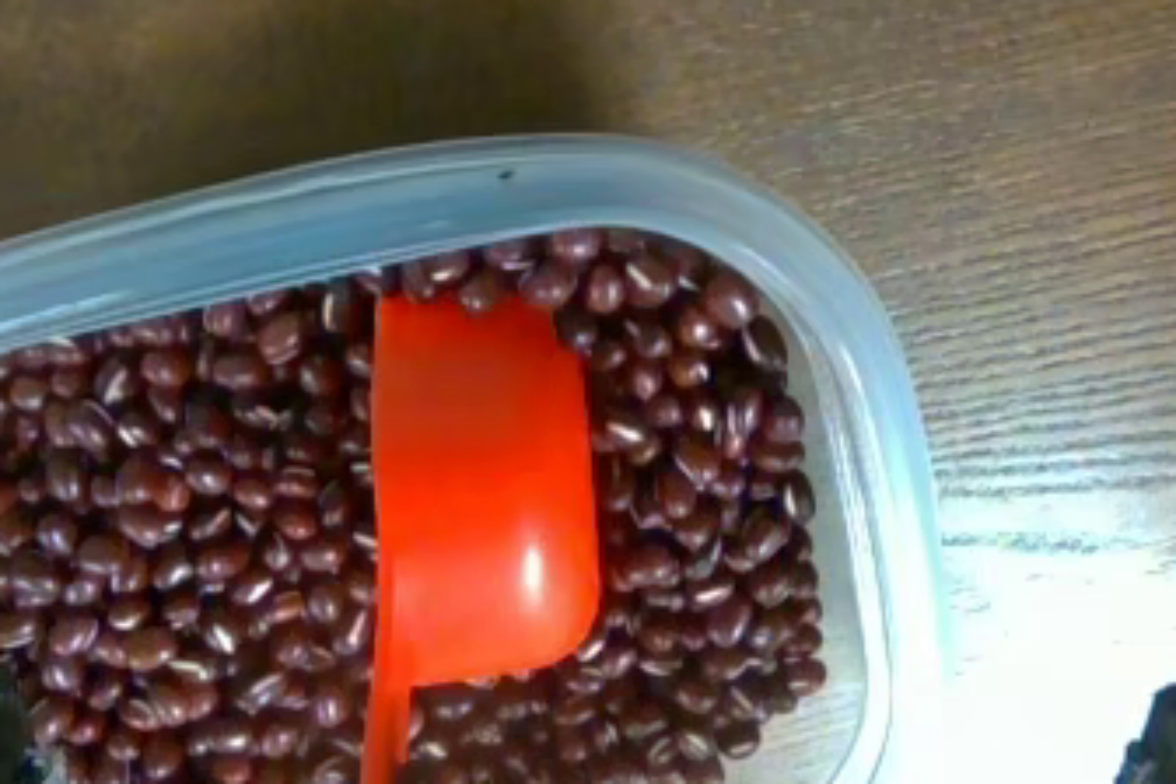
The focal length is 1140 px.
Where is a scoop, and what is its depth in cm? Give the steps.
Position in the image: (484, 505)
Endpoints: (379, 622), (585, 631)
Span in the image = √((585 − 379)² + (631 − 622)²) = 206 px
Real span ≈ 2.8 cm
Depth = focal length × real span ÷ span in the image = 1140 × 2.8 ÷ 206 = 15.5 cm
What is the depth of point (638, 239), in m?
0.15
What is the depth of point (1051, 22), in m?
0.20
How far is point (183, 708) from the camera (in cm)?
16.9
